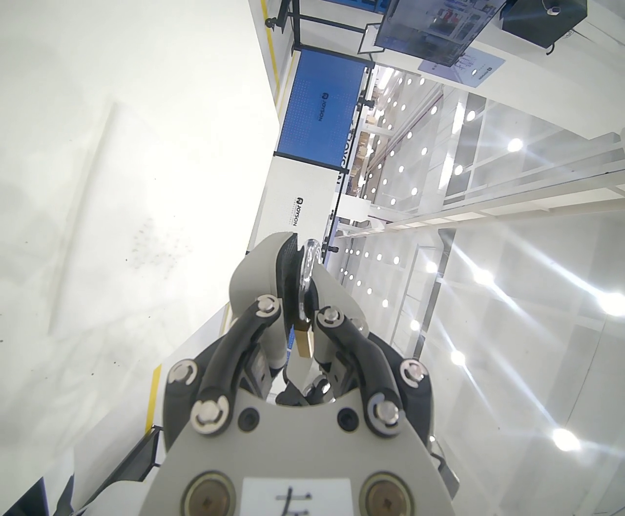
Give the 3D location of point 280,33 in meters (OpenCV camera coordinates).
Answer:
(-0.273, -2.591, 2.540)

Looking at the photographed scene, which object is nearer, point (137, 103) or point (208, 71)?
point (137, 103)

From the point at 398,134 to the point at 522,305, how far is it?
19.771 feet

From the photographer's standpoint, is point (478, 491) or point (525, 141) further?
point (478, 491)

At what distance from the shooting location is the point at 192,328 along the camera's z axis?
510 millimetres

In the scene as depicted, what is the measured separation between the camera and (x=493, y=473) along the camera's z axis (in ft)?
16.271

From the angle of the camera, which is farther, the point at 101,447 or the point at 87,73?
the point at 101,447

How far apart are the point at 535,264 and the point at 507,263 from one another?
0.589 metres

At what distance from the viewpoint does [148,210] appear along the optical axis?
254mm

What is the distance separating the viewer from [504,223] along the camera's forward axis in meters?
5.997

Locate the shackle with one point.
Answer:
[308, 259]

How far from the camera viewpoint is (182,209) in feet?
1.052

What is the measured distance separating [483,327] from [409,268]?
2.490 metres

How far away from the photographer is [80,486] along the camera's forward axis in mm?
1104

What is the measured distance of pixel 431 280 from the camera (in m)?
7.045

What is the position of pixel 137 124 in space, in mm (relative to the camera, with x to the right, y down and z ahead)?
(-153, -124, 205)

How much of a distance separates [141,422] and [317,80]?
445.0cm

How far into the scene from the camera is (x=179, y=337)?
0.457m
